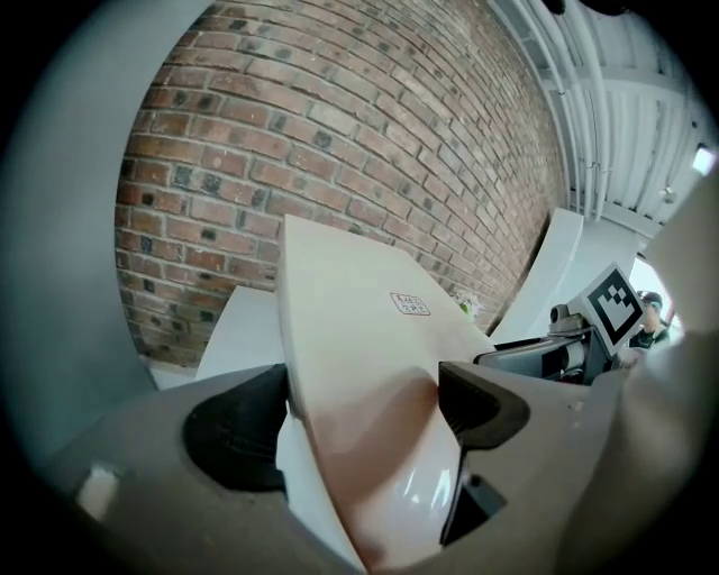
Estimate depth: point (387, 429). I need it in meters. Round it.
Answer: approximately 0.07 metres
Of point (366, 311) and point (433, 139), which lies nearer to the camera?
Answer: point (366, 311)
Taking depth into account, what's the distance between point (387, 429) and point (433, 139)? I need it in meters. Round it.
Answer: approximately 0.63 metres
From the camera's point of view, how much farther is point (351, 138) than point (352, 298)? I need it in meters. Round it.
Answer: approximately 0.21 metres
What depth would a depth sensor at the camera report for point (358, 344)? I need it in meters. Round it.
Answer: approximately 0.10 metres
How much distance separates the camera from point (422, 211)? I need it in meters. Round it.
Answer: approximately 0.50 metres
